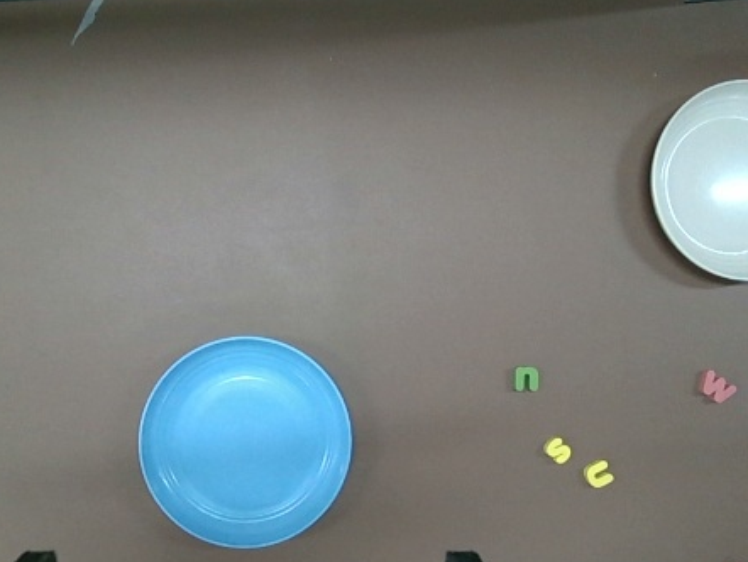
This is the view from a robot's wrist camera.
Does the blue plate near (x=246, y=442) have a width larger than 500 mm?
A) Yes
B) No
B
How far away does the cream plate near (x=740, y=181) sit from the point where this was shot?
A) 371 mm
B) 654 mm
B
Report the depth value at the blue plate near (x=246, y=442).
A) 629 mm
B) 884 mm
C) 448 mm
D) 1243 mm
A
